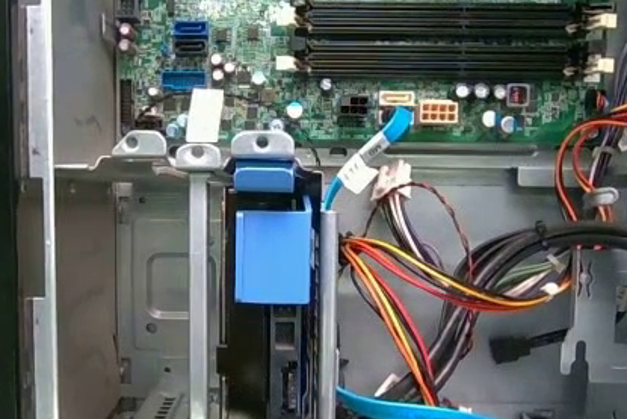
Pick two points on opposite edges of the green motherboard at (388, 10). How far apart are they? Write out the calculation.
True size ≈ 22.7 cm
Opposite edges: (118, 10), (585, 10)
Apparent size = 585 - 118 = 467 px
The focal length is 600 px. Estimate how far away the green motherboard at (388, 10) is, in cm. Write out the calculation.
Distance from the camera = focal length * true size / apparent size = 600 * 22.7 / 467 = 29.2 cm
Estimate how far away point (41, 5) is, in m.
0.154
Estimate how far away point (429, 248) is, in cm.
28.9
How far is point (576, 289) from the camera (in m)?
0.262
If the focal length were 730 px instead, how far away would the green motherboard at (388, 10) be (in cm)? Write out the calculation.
Distance from the camera = focal length * true size / apparent size = 730 * 22.7 / 467 = 35.5 cm
